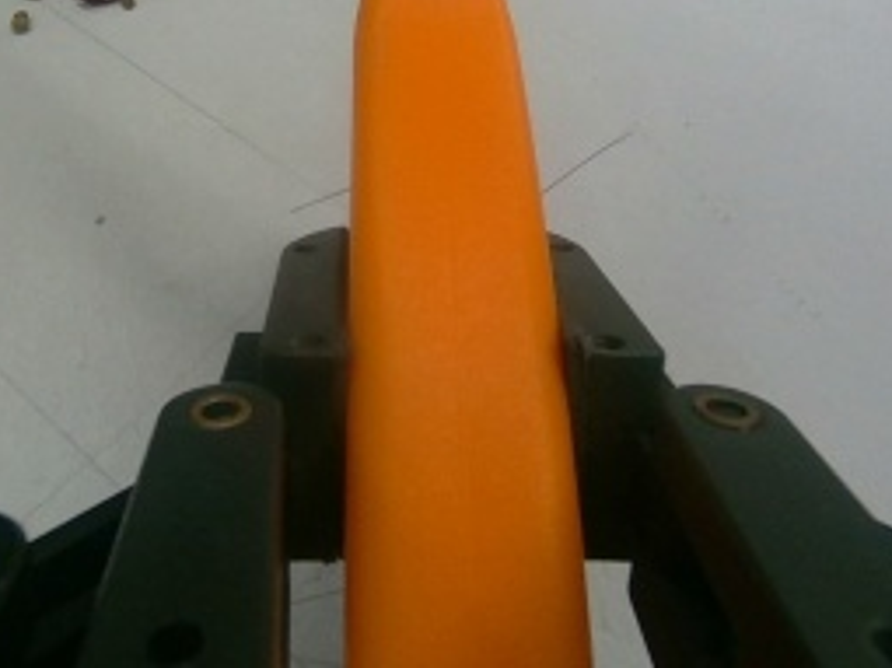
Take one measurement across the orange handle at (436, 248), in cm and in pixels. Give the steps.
Actual span ≈ 2.2 cm
Opposite edges: (355, 248), (547, 248)
Span in pixels = 547 - 355 = 192 px
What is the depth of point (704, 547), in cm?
6.0
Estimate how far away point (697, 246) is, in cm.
21.5
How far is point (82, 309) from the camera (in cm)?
19.2
